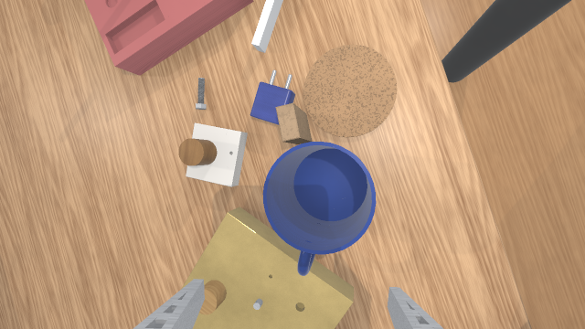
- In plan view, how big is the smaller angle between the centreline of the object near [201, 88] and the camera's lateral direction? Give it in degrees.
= 88
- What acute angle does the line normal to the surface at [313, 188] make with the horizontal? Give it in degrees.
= 90
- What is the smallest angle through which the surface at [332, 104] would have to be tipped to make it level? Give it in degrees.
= 0
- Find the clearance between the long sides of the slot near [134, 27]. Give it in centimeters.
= 2.7
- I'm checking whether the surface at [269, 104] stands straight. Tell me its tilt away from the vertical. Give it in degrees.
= 90
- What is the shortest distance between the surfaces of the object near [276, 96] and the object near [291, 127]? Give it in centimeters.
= 0.4
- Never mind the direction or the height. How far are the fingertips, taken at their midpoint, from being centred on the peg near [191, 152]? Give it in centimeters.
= 16.1
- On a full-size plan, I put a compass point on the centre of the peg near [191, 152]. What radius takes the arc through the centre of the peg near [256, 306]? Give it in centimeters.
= 17.7
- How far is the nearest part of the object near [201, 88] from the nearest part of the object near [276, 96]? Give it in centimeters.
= 6.2
